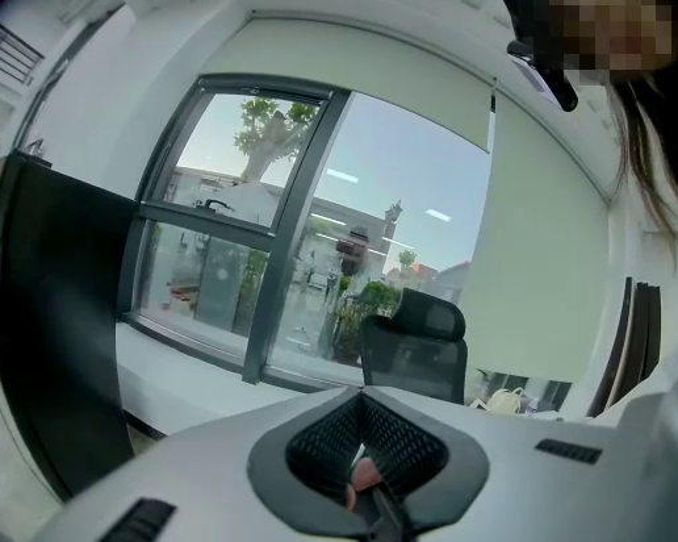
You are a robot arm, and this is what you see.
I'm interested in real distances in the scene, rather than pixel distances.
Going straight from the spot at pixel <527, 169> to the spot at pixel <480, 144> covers 39.0 cm.
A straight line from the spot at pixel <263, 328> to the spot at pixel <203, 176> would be 83.8 cm long.
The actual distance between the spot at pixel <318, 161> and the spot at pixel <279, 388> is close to 107.5 cm.
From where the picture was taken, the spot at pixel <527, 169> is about 86.3 cm away.
